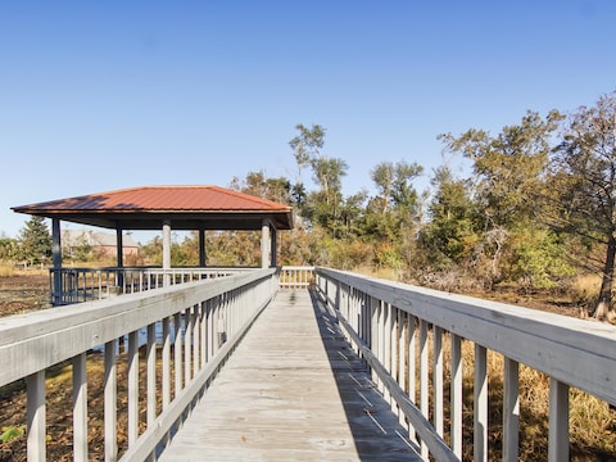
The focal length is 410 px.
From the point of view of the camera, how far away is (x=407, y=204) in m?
35.0

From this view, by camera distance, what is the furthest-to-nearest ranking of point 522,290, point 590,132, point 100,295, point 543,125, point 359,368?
point 543,125 > point 522,290 > point 590,132 > point 100,295 > point 359,368

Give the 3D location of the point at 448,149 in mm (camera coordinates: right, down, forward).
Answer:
(7591, -4443, 22893)

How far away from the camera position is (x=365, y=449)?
2380mm

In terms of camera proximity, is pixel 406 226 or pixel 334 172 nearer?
pixel 406 226

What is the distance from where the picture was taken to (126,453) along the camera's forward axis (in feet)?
5.39

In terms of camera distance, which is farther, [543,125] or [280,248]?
[280,248]

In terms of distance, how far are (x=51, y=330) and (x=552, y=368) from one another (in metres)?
1.32

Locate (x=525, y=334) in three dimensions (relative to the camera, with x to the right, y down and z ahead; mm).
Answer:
(595, 285, 1172)

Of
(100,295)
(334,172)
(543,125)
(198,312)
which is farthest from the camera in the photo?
(334,172)

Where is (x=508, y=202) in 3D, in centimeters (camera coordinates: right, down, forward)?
(767, -111, 1633)

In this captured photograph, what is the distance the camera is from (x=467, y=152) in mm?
20956

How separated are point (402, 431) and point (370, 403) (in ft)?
1.81

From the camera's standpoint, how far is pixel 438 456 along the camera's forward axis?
179 centimetres

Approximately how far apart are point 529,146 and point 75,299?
20291 mm

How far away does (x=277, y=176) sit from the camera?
32531 millimetres

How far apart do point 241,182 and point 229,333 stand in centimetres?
2480

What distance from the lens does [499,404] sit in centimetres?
461

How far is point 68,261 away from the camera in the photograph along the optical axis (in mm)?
39771

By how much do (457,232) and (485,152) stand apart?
5593mm

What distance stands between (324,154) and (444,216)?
18.2 meters

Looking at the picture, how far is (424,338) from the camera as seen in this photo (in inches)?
85.4

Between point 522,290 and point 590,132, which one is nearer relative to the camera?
point 590,132
